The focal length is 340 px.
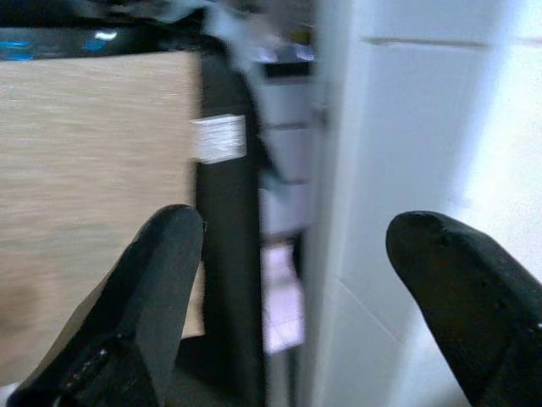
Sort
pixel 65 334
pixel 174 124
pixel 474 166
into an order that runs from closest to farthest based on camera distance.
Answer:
pixel 65 334, pixel 474 166, pixel 174 124

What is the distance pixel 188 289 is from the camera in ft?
0.286

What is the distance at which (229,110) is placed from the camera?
311 millimetres

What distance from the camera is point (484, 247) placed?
7.1 centimetres

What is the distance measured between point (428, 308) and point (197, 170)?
0.869 ft

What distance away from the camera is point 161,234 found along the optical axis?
78 mm

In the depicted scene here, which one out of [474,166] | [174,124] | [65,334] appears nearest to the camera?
[65,334]

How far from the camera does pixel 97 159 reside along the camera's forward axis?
28.1 centimetres

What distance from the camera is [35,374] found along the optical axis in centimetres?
5.3

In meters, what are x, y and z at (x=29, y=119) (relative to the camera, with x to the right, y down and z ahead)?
(-0.182, -0.060, 0.256)

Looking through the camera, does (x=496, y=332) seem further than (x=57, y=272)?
No

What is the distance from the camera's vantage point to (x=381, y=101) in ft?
0.977

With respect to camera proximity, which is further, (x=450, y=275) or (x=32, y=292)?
(x=32, y=292)

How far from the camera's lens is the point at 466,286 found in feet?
0.235

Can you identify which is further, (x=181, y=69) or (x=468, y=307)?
(x=181, y=69)

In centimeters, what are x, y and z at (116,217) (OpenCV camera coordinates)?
(-13.7, 1.6, 30.4)

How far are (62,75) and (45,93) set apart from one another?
19mm

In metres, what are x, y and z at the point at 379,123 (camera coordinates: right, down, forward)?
(0.096, -0.068, 0.304)

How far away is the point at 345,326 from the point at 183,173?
0.881ft

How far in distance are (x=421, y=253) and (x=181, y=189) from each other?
26.4 cm

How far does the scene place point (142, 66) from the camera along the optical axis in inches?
10.67

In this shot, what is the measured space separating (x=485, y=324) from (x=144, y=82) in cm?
27.9

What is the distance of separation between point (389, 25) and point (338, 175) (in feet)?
0.486
